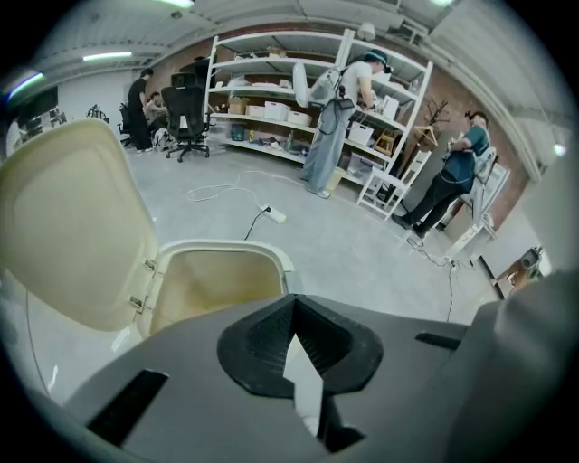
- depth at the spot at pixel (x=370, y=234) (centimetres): 109.4
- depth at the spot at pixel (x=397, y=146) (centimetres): 123.3
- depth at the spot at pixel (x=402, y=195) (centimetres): 115.7
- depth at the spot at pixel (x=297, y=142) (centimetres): 202.3
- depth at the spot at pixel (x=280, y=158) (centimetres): 208.0
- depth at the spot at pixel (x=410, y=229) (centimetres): 139.6
